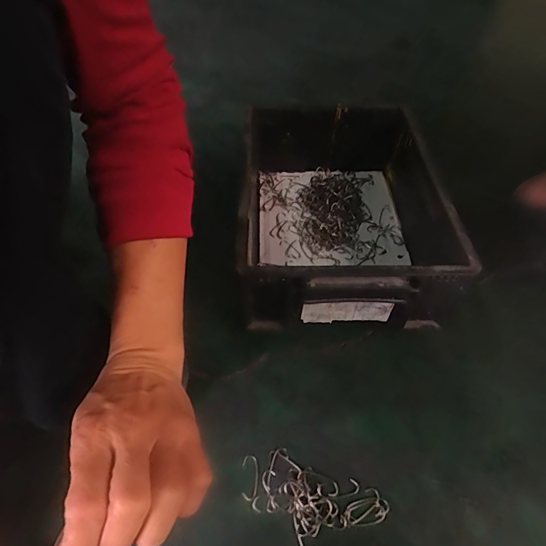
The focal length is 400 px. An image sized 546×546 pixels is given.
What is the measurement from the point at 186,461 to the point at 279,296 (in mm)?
231

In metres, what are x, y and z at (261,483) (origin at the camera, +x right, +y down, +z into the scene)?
(-0.012, 0.206, 0.390)

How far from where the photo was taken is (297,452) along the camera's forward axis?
0.407m

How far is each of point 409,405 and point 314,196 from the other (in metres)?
0.335

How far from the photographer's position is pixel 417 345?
1.574 ft

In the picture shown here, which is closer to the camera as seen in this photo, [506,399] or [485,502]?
[485,502]

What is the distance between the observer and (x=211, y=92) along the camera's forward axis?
32.56 inches

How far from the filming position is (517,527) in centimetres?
37.9

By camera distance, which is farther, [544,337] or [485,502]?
[544,337]

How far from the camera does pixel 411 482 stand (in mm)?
396

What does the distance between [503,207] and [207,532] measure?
62.5 centimetres

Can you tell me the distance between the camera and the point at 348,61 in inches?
39.82

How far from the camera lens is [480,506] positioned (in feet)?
1.281

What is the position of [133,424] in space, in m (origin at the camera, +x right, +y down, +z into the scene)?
(-0.074, 0.081, 0.212)

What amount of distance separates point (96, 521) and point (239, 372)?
28.5cm

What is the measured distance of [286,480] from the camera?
392mm

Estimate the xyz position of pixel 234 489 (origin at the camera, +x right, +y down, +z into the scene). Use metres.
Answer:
(-0.037, 0.209, 0.385)

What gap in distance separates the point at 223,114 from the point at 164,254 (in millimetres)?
616

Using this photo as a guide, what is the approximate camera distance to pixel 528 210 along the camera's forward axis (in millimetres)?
640

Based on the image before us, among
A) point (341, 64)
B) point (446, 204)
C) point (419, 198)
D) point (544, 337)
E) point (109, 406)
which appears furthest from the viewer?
point (341, 64)

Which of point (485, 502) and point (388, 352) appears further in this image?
point (388, 352)

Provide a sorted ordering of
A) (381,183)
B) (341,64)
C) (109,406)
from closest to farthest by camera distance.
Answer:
(109,406)
(381,183)
(341,64)

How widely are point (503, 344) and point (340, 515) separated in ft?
0.943
